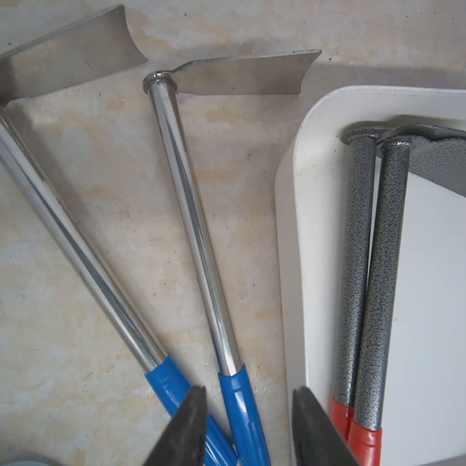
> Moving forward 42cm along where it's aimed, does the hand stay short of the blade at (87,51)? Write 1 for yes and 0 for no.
0
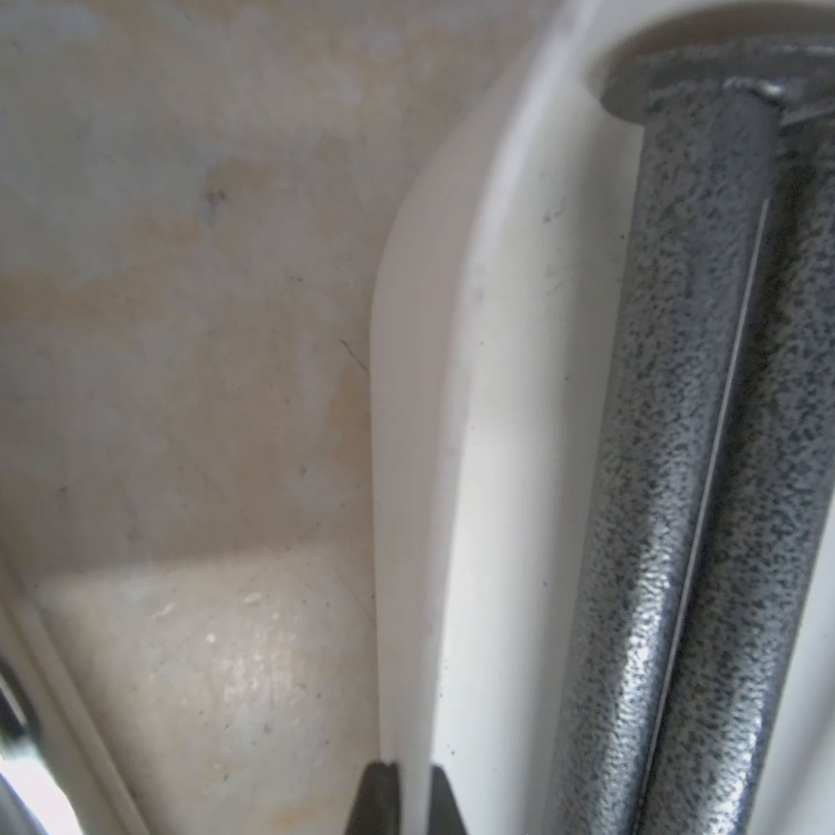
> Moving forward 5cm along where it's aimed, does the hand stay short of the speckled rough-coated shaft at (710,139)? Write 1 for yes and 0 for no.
0
